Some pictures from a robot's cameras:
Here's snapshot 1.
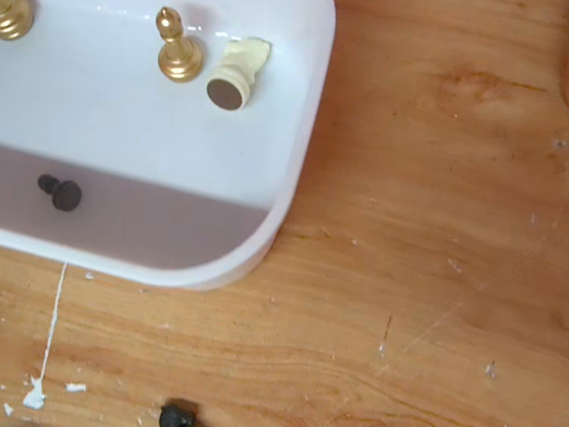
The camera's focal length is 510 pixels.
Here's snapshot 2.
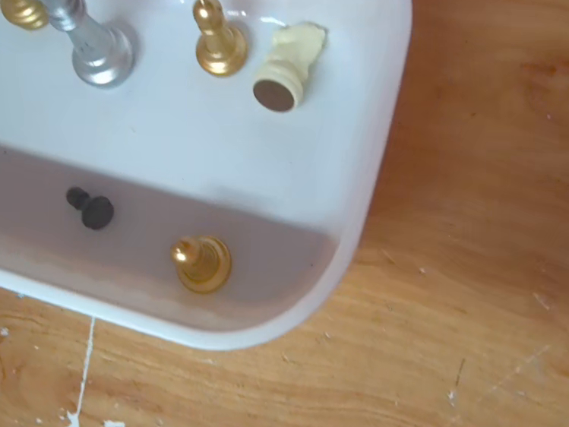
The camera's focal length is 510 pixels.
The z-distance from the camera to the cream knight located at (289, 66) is 9.5 in.
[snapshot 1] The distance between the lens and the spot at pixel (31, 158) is 11.3 in.
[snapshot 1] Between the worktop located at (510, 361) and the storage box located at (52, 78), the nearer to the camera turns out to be the worktop.
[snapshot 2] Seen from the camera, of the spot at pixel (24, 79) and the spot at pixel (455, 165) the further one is the spot at pixel (24, 79).
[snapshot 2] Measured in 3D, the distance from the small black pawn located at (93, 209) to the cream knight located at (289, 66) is 4.4 in.
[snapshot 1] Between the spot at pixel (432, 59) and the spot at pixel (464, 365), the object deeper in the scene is the spot at pixel (432, 59).
